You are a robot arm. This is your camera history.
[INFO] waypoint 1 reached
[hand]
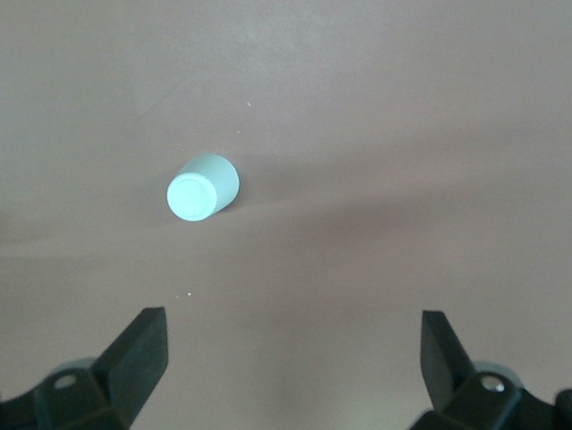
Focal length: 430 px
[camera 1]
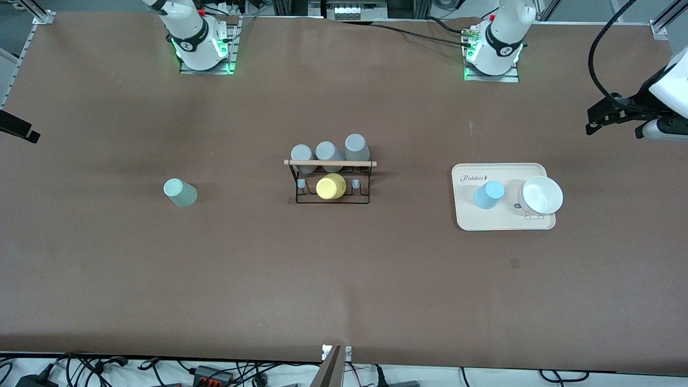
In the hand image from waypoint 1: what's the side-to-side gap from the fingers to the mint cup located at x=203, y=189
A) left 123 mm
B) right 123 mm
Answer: A) left 123 mm
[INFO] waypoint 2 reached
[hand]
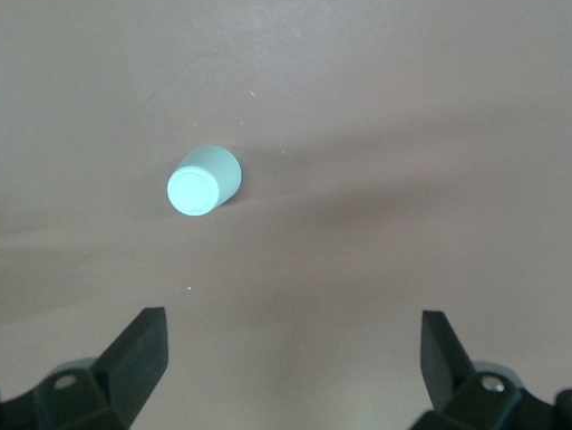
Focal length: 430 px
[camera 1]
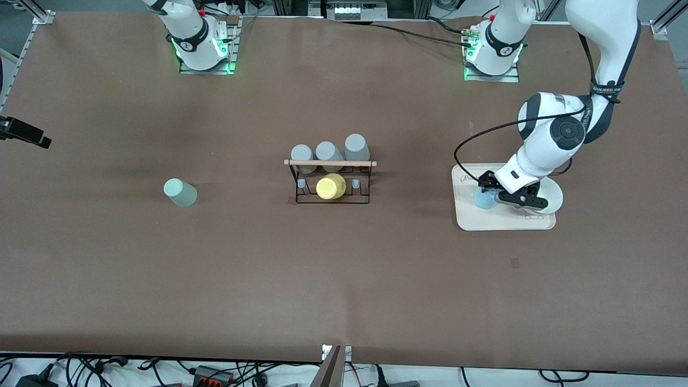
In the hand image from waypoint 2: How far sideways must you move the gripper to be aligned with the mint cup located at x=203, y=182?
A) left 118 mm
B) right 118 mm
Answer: A) left 118 mm
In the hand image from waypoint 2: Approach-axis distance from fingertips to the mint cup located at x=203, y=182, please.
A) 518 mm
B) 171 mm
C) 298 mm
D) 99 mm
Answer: C) 298 mm
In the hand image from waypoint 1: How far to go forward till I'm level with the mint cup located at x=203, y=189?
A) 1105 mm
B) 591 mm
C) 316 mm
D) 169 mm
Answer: C) 316 mm
